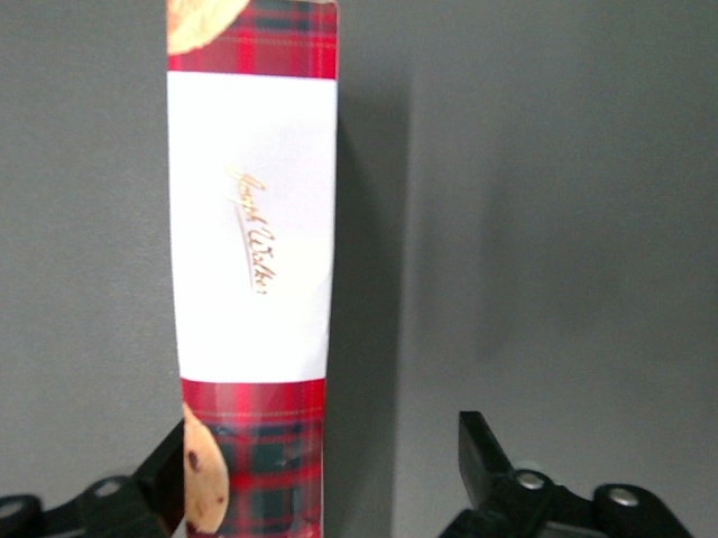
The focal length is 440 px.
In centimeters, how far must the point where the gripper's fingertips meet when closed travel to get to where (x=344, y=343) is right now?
3.6

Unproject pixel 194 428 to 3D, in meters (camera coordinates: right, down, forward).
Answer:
(-0.041, 0.038, 0.106)

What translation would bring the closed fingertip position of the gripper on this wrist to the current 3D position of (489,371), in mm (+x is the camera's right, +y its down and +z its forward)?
(70, -9, 32)

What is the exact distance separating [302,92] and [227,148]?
0.067ft

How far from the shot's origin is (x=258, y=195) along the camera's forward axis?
3.82 inches

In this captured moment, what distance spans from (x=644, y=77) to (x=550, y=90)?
1.58 inches

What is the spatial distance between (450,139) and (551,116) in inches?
1.72

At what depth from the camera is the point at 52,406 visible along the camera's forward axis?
0.628 feet

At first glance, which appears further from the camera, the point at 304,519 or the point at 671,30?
the point at 671,30

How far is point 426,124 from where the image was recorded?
18.0 centimetres

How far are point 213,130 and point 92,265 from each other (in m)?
0.124

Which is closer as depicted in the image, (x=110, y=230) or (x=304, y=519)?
(x=304, y=519)

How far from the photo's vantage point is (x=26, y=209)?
17.9cm

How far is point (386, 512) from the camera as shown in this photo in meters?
0.203

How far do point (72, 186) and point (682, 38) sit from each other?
0.259 meters

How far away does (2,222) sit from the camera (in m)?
0.180

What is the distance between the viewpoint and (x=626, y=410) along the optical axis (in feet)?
0.660

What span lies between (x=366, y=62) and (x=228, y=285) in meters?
0.121

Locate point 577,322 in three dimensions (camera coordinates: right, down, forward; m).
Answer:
(0.096, 0.021, 0.195)

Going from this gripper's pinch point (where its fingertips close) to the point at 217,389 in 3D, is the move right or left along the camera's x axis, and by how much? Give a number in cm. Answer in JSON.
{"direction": "left", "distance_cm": 2.2}

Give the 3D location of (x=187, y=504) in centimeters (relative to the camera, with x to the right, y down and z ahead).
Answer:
(-4.5, 6.0, 11.3)

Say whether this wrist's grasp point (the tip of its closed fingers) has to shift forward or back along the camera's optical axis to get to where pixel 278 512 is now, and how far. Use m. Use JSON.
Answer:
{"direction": "back", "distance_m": 0.054}

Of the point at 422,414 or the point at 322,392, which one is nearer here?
the point at 322,392

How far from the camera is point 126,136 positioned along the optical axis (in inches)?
6.95

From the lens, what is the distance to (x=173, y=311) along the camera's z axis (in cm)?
18.7
